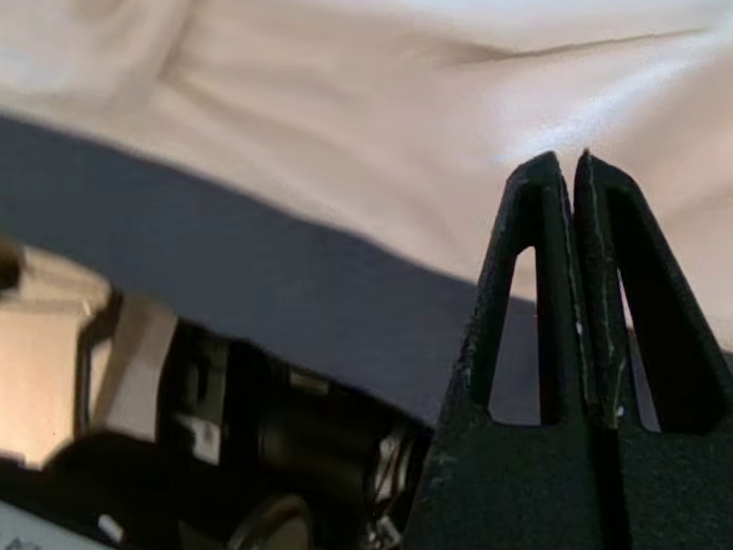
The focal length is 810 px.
**How much distance separates the camera from the spot at pixel (441, 131)?**
0.252m

**How much distance separates the camera from the spot at pixel (50, 339)?**
1.197m

**How much distance separates the camera from the spot at pixel (420, 313)?**
0.316m

**How much distance separates the camera from the spot at pixel (698, 218)?**
0.234m

